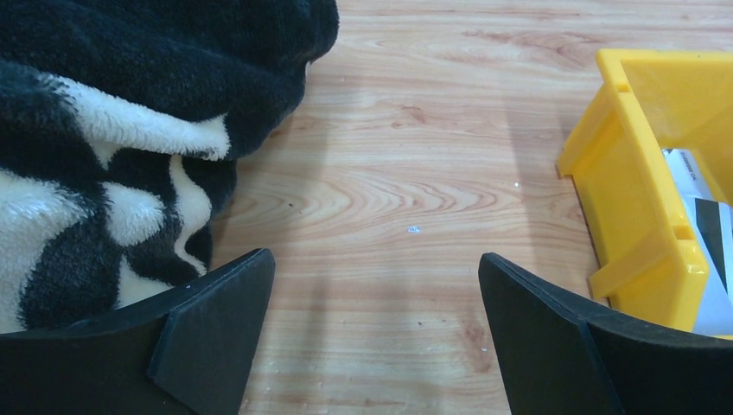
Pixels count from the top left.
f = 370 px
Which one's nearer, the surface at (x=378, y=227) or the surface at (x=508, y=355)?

the surface at (x=508, y=355)

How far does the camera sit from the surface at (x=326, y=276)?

approximately 9.1 inches

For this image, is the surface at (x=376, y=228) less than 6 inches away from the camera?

no

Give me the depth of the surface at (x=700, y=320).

approximately 7.7 inches

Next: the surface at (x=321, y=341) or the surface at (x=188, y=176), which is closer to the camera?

the surface at (x=188, y=176)

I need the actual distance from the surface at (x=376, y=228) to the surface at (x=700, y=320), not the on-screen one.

approximately 7.3 inches

